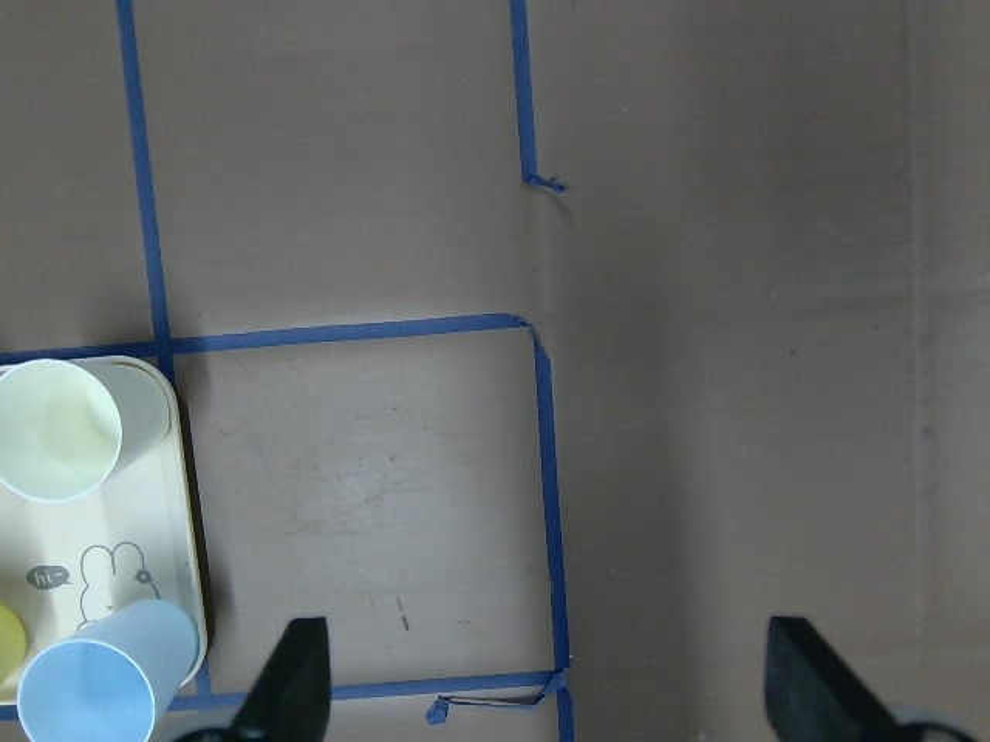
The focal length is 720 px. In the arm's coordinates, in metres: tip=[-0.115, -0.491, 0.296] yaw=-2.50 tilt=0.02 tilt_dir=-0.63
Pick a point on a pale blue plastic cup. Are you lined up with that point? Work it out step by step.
Pale blue plastic cup: at (104, 684)
Going straight down, the gripper lands at: (521, 422)
Error right in the image ≈ -0.262 m
Error up in the image ≈ -0.161 m
Image right, in the arm's axes = (cos(yaw), sin(yaw)) = (cos(-2.50), sin(-2.50)) = (-0.801, -0.598)
Image up, in the arm's axes = (-sin(yaw), cos(yaw)) = (0.598, -0.801)
Move = error right × image right + error up × image up = -0.262 × (-0.801, -0.598) + (-0.161) × (0.598, -0.801) = (0.114, 0.286) m
Goal = tip + move = (-0.115, -0.491) + (0.114, 0.286) = (-0.001, -0.205) m
Distance to move = √(0.114² + 0.286²) = 0.308 m
Lined up (within 0.02 m)? 0.308 ≥ 0.02, so no
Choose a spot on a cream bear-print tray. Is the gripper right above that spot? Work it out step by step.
Cream bear-print tray: at (109, 549)
Going straight down, the gripper lands at: (521, 422)
Error right in the image ≈ -0.271 m
Error up in the image ≈ -0.084 m
Image right, in the arm's axes = (cos(yaw), sin(yaw)) = (cos(-2.50), sin(-2.50)) = (-0.801, -0.598)
Image up, in the arm's axes = (-sin(yaw), cos(yaw)) = (0.598, -0.801)
Move = error right × image right + error up × image up = -0.271 × (-0.801, -0.598) + (-0.084) × (0.598, -0.801) = (0.167, 0.229) m
Goal = tip + move = (-0.115, -0.491) + (0.167, 0.229) = (0.052, -0.262) m
Distance to move = √(0.167² + 0.229²) = 0.283 m
Lined up (within 0.02 m)? 0.283 ≥ 0.02, so no
